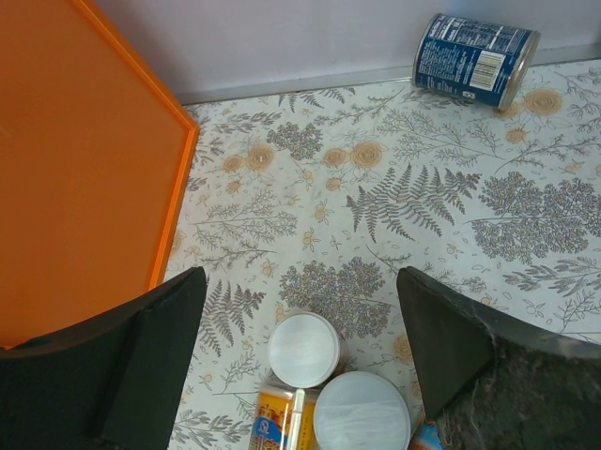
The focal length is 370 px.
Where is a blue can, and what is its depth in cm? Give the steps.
Location: (468, 58)
Edges: (420, 42), (525, 72)
Span in pixels = √((525 − 420)² + (72 − 42)²) = 109 px
Real span ≈ 11.6 cm
Distance = focal length × real span ÷ span in pixels = 370 × 11.6 ÷ 109 = 39.4 cm
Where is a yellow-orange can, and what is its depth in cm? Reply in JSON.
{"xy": [269, 433], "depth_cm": 31.9}
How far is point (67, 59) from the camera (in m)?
0.349
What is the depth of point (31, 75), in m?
0.316
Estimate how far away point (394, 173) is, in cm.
45.1
